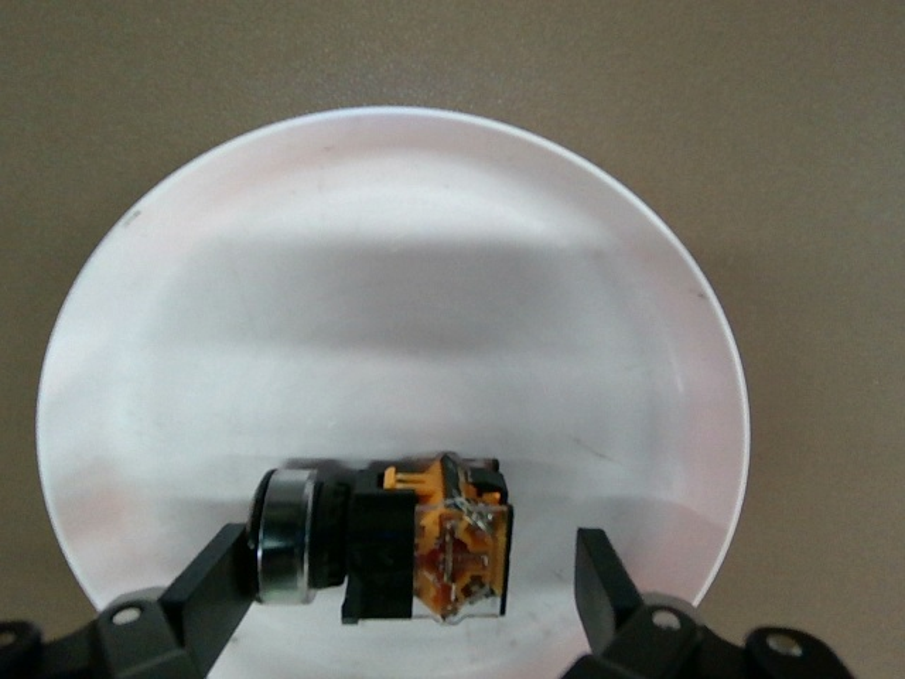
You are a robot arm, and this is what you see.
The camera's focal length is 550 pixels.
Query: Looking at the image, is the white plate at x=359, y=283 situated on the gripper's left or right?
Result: Left.
